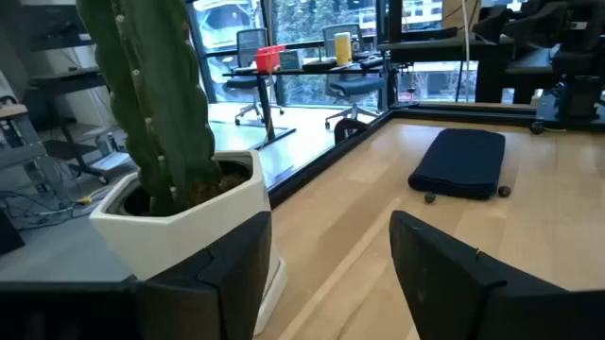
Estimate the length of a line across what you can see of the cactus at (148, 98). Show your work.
Actual size ≈ 6.4 cm
Edges: (112, 111), (198, 82)
Apparent size = √((198 − 112)² + (111 − 82)²) = 91 px
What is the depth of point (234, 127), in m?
3.516
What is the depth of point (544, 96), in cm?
73.2
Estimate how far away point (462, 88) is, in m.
1.049
